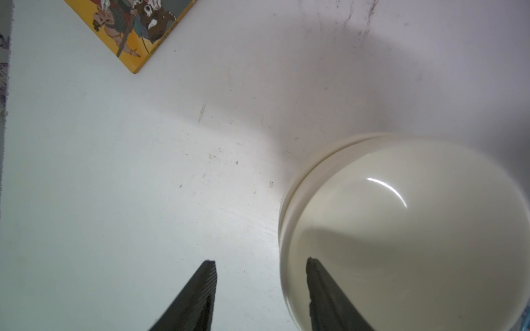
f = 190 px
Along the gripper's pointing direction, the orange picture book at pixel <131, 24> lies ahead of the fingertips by 12 cm.
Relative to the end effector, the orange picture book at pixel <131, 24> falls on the left.
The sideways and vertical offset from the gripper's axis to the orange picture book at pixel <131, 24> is 11 cm to the left and 11 cm up.
